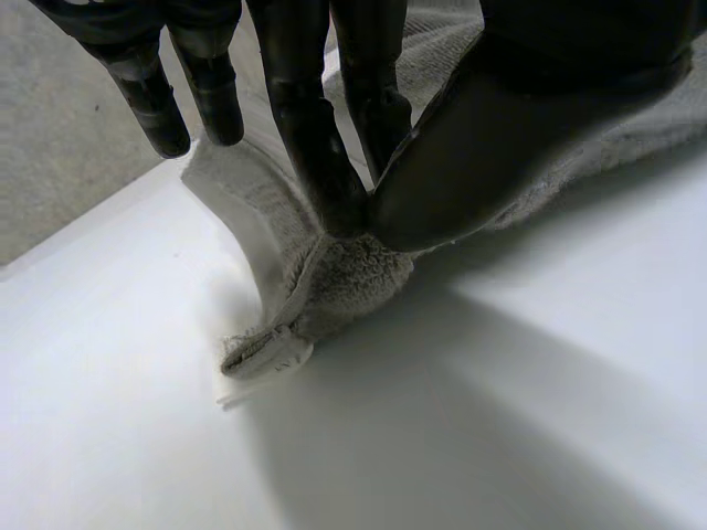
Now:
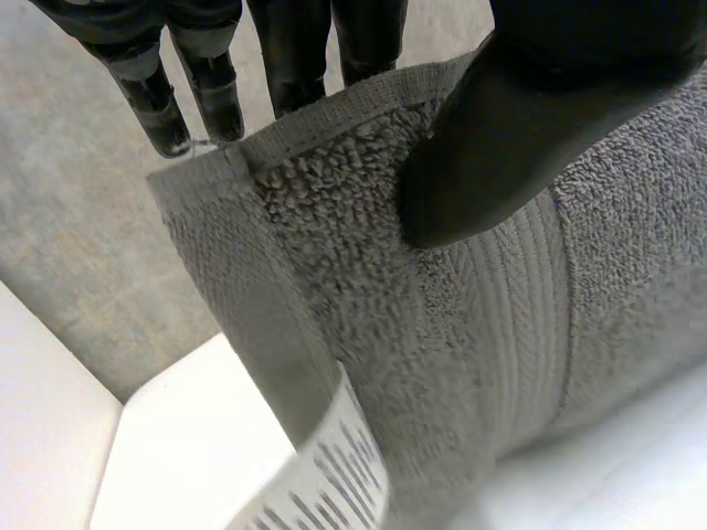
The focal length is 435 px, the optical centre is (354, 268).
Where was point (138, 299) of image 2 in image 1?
out of view
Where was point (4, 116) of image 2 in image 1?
out of view
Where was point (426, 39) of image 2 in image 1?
out of view
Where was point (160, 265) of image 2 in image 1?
out of view
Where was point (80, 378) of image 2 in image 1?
out of view
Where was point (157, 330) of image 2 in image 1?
out of view
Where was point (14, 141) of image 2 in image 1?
out of view
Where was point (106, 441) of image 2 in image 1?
out of view
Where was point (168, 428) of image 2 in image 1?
out of view
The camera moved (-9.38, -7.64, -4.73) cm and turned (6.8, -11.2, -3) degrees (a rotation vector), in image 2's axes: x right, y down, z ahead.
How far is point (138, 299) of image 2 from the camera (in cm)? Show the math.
In image 1: out of view, so can't triangulate
Depth by eye: about 64.4 cm
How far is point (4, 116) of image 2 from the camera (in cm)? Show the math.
In image 1: out of view, so can't triangulate
Depth by eye: about 54.1 cm
